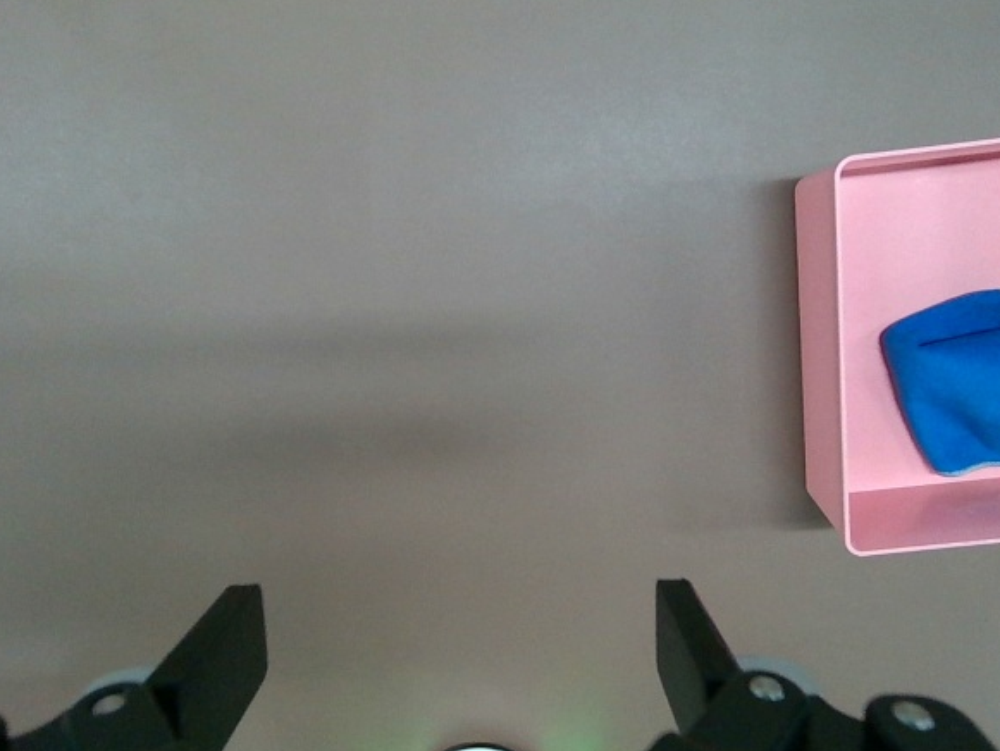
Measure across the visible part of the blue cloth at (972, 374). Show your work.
Real size ≈ 16.1 cm
Edge pixels: (950, 300), (999, 464)
Size in the image = √((999 − 950)² + (464 − 300)²) = 171 px
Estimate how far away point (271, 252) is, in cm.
61.4
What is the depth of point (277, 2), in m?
0.575
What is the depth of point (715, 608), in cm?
66.4
